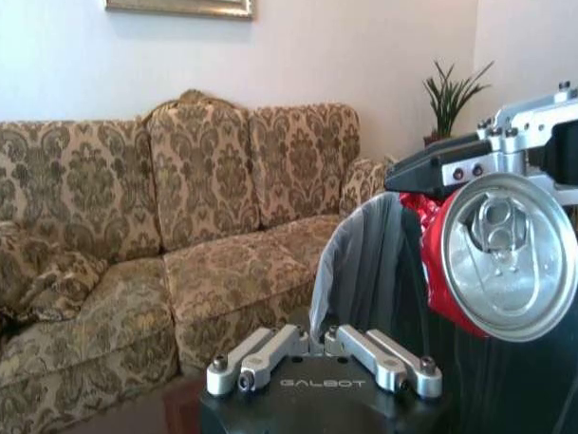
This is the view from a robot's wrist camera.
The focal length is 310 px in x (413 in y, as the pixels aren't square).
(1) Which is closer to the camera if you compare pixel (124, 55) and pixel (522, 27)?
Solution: pixel (124, 55)
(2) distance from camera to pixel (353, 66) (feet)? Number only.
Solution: 7.6
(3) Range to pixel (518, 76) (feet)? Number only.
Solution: 8.3
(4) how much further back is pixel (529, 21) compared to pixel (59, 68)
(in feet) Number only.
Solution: 2.6
